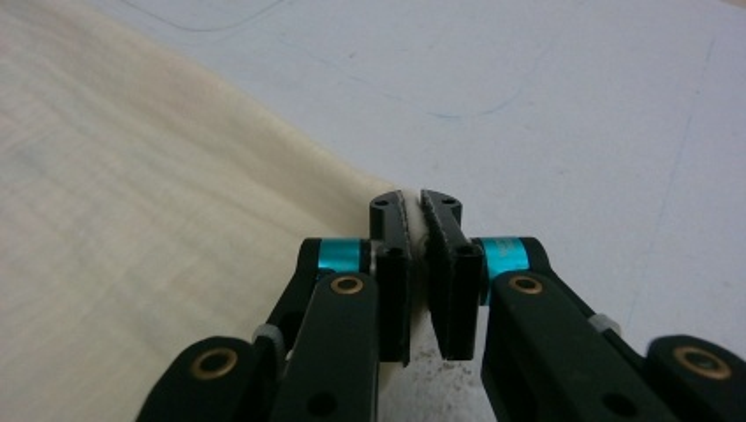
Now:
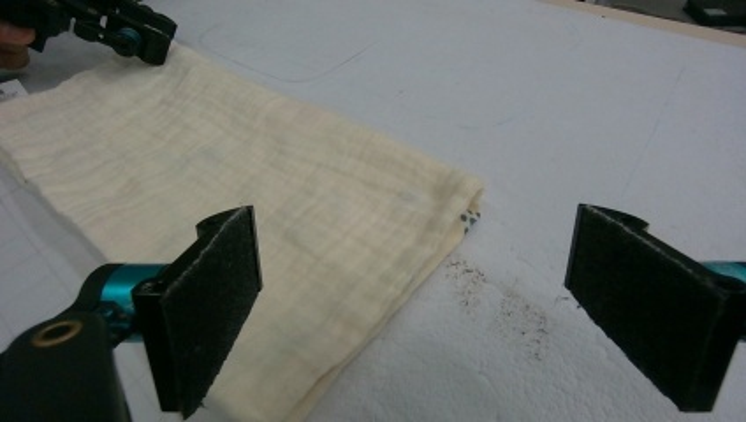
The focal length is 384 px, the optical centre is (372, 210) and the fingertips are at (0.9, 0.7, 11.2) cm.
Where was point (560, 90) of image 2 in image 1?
[566, 64]
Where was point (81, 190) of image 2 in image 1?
out of view
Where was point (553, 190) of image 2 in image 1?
[563, 222]
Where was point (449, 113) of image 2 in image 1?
[418, 93]
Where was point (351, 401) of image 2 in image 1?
out of view
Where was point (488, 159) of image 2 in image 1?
[472, 168]
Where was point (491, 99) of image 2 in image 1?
[477, 73]
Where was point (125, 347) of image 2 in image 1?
out of view
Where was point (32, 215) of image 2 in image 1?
out of view
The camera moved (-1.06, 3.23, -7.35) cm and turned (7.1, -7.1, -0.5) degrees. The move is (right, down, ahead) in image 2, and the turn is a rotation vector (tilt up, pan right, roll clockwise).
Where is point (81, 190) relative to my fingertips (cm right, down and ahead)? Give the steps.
Same point in image 1: out of view, so can't triangulate
Depth by eye: about 21.5 cm
Right of the camera: about -16.5 cm
Down from the camera: about -1.1 cm
From the fingertips = (right, down, depth) - fingertips = (-16.5, -1.1, 21.5) - (0.9, 0.7, 11.2) = (-17.4, -1.8, 10.3) cm
Between the fingers? no
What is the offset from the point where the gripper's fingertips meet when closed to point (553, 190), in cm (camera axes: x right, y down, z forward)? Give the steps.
Same point in image 1: (563, 222)
Lens distortion: small
With the camera's turn undone = (563, 222) rotated by (-7.1, 7.1, 0.5) degrees = (629, 275)
Parallax in y = 275 - 190 = 85 px
Pixels from centre = 275 - 210 = 65 px
Depth = (focal length * move down - pixels from centre * move ahead) / parallax = (384 * 3.23 - 65 * (-7.35)) / 85 = (1240.32 - (-477.75)) / 85 = 1718.07 / 85 = 20.2 cm
Right of the camera = (x - centre x) * depth / focal length = (553 - 372) * 20.2 / 384 = 9.5 cm
Down from the camera = (y - centre y) * depth / focal length = (190 - 210) * 20.2 / 384 = -1.1 cm
From the fingertips = (right, down, depth) - fingertips = (9.5, -1.1, 20.2) - (0.9, 0.7, 11.2) = (8.6, -1.8, 9.0) cm
Between the fingers? no
